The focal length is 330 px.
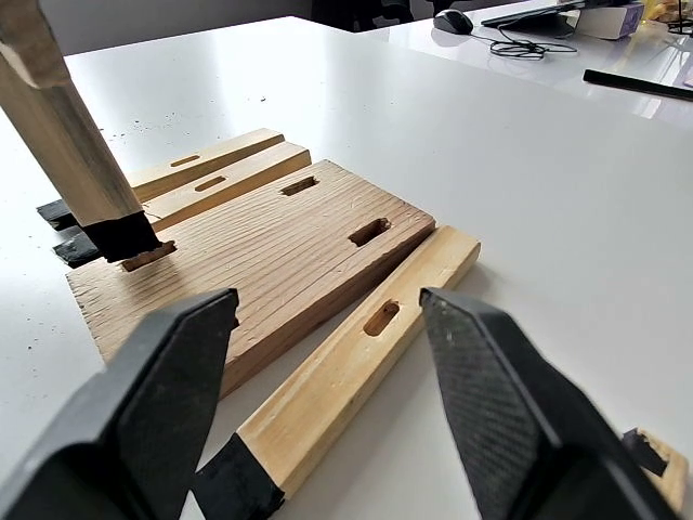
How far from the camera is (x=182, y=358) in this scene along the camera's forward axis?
0.069 metres

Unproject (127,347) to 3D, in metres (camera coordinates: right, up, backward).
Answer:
(-0.042, -0.013, -0.064)

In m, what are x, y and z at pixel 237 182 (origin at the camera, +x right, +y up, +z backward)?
(-0.085, 0.079, -0.273)

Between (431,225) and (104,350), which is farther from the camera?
(431,225)

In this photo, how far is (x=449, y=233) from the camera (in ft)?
0.727

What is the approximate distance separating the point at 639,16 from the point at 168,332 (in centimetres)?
114.9

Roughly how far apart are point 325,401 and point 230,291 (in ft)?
0.251

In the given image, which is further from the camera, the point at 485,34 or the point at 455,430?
the point at 485,34

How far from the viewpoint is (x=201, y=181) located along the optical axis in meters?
0.276

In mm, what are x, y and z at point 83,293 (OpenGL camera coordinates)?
(-151, -9, -194)

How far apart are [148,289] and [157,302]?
0.044ft

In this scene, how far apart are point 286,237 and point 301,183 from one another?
2.74 inches

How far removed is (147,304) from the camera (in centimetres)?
18.4

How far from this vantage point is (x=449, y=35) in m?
0.738

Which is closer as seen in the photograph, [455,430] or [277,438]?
[455,430]

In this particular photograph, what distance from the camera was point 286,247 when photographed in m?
0.212

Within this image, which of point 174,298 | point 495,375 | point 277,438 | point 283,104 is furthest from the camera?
point 283,104

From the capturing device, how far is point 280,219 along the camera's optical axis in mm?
232

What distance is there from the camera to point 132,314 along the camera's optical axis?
18.1 cm

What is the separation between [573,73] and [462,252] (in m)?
0.562

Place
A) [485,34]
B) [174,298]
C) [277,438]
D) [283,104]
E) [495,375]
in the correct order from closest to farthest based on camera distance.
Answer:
[495,375], [277,438], [174,298], [283,104], [485,34]

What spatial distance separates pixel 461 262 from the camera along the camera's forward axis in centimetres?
20.5

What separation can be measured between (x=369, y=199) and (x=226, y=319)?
17.5 centimetres
